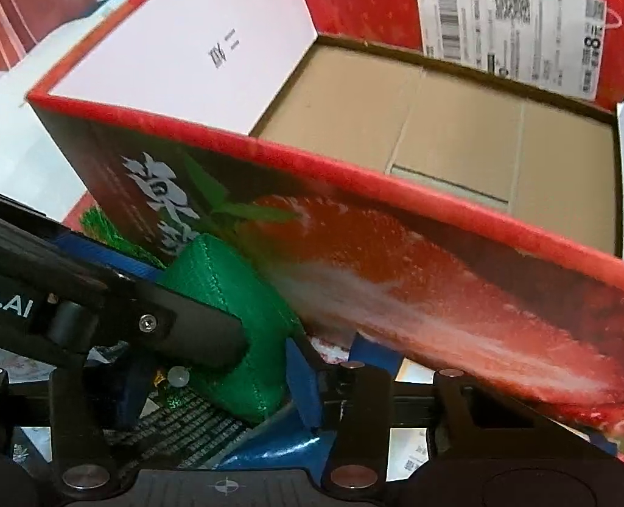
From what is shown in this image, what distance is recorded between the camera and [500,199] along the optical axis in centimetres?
24.7

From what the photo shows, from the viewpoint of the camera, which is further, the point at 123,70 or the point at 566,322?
the point at 123,70

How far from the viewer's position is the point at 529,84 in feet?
0.910

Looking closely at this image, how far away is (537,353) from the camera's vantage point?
5.19 inches

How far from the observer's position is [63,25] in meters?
0.434

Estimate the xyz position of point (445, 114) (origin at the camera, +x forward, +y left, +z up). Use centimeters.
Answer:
(28.3, -9.2, 9.0)

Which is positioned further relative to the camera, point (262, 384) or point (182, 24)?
point (182, 24)

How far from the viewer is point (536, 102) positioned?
283 mm

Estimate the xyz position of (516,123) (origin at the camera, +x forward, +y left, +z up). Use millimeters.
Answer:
(275, -140, 83)

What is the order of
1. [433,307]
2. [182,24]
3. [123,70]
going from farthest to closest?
[182,24], [123,70], [433,307]

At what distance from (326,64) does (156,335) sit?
26.2 cm

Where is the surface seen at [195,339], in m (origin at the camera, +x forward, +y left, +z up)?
(0.131, 0.034, -0.026)

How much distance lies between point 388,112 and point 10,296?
0.859 ft

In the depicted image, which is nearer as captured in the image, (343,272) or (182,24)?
(343,272)

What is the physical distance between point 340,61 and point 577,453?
1.014 ft

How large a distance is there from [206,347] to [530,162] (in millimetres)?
227

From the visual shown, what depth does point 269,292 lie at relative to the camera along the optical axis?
0.170m

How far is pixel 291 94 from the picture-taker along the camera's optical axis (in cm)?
30.4

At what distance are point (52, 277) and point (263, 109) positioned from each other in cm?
22.6

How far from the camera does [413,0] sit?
0.879 ft

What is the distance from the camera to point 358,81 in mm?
306

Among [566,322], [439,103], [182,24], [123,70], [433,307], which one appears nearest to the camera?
[566,322]

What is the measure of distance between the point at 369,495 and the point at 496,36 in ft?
0.954
